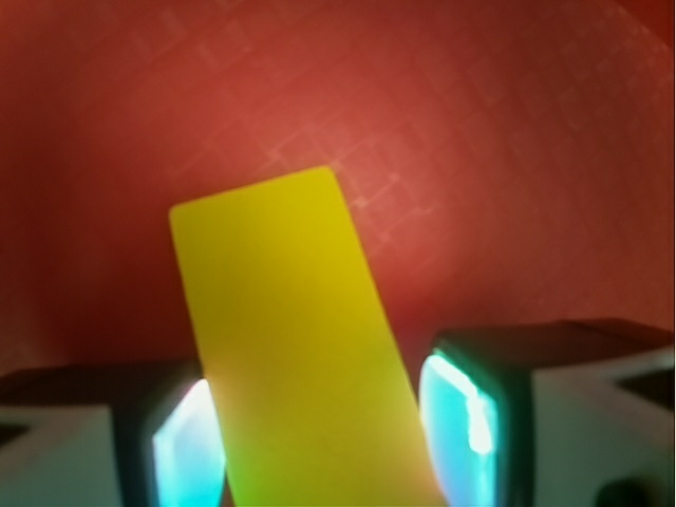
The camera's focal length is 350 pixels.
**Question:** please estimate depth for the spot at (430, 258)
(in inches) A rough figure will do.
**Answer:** 3 in.

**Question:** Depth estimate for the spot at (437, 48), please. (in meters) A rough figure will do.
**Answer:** 0.07 m.

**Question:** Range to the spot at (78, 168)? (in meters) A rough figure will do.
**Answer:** 0.06 m.

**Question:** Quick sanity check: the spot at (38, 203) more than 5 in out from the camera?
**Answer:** No.

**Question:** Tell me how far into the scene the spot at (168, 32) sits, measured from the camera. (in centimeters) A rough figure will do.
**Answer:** 6 cm.

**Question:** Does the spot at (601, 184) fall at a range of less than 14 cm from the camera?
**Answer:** Yes.

